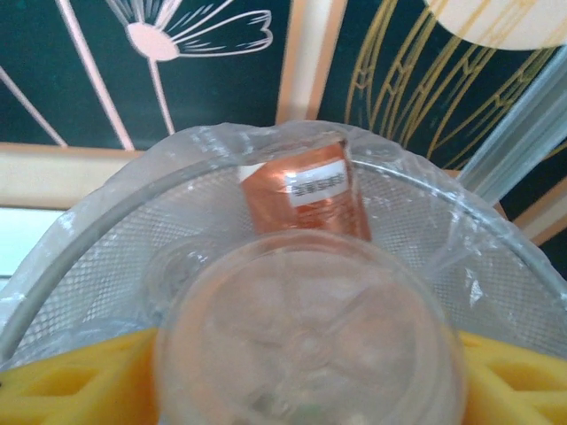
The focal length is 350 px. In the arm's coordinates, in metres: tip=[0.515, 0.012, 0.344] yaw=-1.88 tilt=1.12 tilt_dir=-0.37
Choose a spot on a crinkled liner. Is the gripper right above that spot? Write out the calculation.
Crinkled liner: at (223, 143)
Where the gripper would land: (291, 345)
Error right in the image ≈ -0.029 m
Error up in the image ≈ 0.113 m
Image right, in the arm's axes = (cos(yaw), sin(yaw)) = (cos(-1.88), sin(-1.88)) = (-0.304, -0.953)
Image up, in the arm's axes = (-sin(yaw), cos(yaw)) = (0.953, -0.304)
Move = error right · image right + error up · image up = -0.029 · (-0.304, -0.953) + 0.113 · (0.953, -0.304) = (0.117, -0.007) m
Goal = tip + move = (0.515, 0.012) + (0.117, -0.007) = (0.632, 0.005) m
Length of the move = √(0.117² + (-0.007)²) = 0.117 m
Lined up (within 0.02 m)? 0.117 ≥ 0.02, so no
